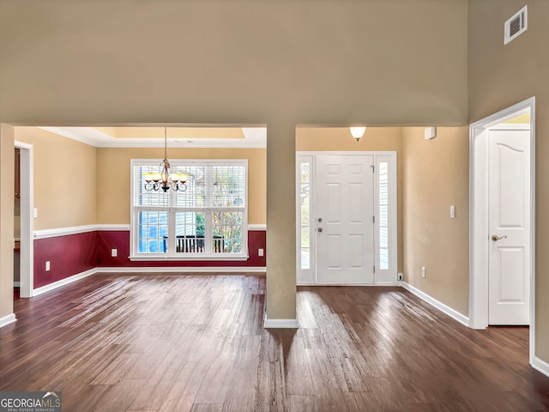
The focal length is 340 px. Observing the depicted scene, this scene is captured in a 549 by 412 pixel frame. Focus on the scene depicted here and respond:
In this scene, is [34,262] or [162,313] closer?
[162,313]

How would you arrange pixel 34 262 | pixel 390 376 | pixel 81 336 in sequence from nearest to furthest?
pixel 390 376
pixel 81 336
pixel 34 262

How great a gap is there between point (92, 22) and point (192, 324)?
3388 mm

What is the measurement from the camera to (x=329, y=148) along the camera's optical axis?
544cm

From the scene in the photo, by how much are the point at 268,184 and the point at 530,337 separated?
8.70ft

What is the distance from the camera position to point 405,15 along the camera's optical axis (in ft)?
11.9

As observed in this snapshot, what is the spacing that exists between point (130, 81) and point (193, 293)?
2982 mm

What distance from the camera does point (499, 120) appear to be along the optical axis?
125 inches

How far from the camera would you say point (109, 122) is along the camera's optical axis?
3.62m

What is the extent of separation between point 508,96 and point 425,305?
2659 mm

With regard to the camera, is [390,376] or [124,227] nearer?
[390,376]

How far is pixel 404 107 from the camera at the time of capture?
363 cm

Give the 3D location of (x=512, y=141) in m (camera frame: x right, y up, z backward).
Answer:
(2.53, 0.69, -3.61)

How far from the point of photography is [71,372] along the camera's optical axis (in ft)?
8.43

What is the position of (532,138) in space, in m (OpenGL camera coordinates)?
(2.07, 0.54, -2.72)

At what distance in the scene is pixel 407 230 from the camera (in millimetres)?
5277

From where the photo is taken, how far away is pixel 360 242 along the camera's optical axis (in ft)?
17.8

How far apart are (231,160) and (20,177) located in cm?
333

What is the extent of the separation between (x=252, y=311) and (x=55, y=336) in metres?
2.06

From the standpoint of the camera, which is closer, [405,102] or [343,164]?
[405,102]

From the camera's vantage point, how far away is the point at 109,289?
5.21m

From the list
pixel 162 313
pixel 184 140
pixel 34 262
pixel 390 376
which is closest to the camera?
pixel 390 376

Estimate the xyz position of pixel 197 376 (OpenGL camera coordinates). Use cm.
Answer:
(-57, -127, -254)
